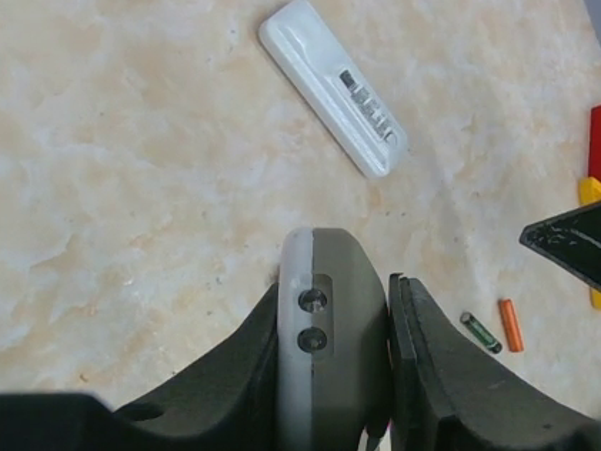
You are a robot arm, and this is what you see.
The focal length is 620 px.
**From point <543, 53>, how far is point <384, 233> (mm)? Answer in JSON.**
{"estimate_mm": 314}

**Quick one: point <384, 233> or point <598, 196>, which is farther out from the camera? Answer in JSON.**
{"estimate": "point <598, 196>"}

**Please determine whether point <543, 53> is closer to the camera than point <466, 253>. Answer in JSON.**
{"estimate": false}

